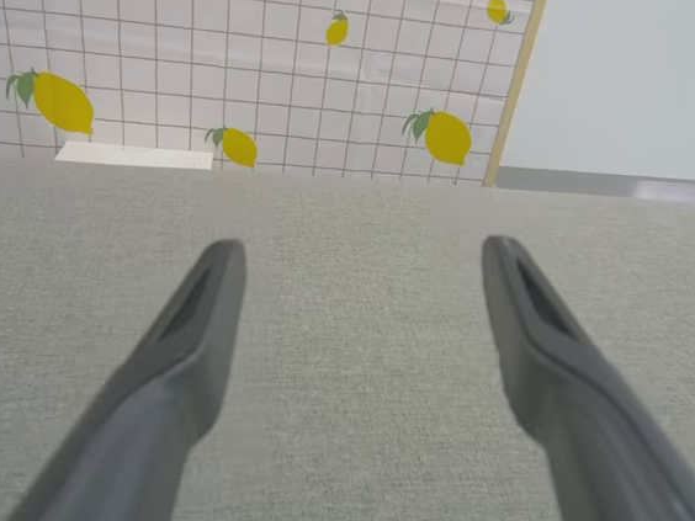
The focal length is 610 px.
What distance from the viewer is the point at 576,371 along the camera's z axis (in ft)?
0.24

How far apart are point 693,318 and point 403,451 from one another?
0.20m

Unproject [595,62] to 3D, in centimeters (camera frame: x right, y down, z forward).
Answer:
(47.2, -37.6, 111.0)

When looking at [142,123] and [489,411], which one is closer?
[489,411]

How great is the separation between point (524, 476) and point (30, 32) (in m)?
0.85

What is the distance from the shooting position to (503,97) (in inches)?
37.25

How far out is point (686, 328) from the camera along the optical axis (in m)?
0.33

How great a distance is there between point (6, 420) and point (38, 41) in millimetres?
749

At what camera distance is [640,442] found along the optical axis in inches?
2.55

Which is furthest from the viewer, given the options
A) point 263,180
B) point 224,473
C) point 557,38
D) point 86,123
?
point 557,38

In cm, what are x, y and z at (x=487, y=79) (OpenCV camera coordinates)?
(22.2, -28.6, 92.7)

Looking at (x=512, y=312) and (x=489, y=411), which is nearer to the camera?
(x=512, y=312)

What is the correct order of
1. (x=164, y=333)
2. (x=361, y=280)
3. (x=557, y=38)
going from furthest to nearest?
1. (x=557, y=38)
2. (x=361, y=280)
3. (x=164, y=333)

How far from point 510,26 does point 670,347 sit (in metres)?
0.70

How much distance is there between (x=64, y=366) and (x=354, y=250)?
0.16m

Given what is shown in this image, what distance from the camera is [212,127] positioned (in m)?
0.91

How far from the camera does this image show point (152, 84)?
0.86m

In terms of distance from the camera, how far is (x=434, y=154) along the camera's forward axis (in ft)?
3.25

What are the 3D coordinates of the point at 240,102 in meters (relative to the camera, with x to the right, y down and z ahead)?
(-0.159, -0.241, 0.898)

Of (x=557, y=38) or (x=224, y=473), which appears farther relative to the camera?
(x=557, y=38)

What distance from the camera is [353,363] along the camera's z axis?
0.27 m

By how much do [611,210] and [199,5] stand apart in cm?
62.4

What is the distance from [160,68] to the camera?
851 millimetres
